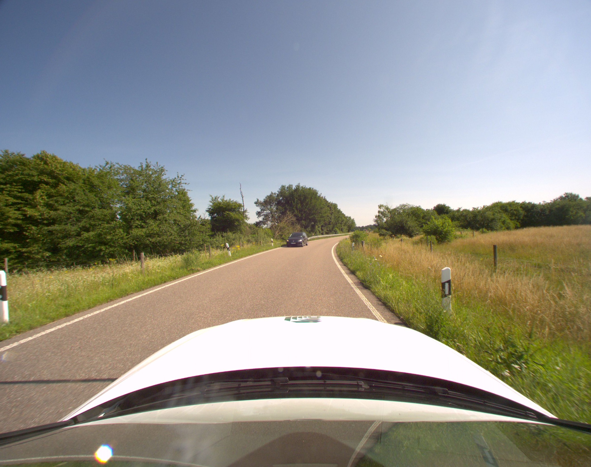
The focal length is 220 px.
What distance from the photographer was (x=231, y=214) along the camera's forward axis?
28.1 metres

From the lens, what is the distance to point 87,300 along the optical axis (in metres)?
4.94

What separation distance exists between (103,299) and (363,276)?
6.58 metres

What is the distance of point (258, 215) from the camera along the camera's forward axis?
49922mm

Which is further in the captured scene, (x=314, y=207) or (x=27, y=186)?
(x=314, y=207)

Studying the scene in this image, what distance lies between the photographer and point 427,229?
28.9 meters

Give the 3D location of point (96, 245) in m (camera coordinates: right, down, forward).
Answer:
(-16.85, 1.10, 18.36)

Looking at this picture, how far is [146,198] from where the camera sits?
21178mm

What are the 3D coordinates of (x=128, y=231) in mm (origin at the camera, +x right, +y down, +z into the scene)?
(-15255, -89, 19672)

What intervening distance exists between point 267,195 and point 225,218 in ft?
78.8

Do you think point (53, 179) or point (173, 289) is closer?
point (173, 289)

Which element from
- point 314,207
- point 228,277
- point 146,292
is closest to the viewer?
point 146,292

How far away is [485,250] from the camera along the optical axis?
17.8 meters

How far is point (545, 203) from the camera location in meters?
62.6

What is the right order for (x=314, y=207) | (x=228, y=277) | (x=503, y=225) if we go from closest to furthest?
(x=228, y=277), (x=314, y=207), (x=503, y=225)

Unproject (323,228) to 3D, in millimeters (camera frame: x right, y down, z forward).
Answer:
(6629, -1107, 60898)

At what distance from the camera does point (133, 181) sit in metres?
21.0

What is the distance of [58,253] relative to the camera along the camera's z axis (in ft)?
59.4

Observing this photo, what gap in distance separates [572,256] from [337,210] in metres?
63.5

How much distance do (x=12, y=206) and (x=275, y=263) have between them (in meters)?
22.2

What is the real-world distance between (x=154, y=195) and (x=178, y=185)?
8.68 ft

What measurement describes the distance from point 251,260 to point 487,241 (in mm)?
22373
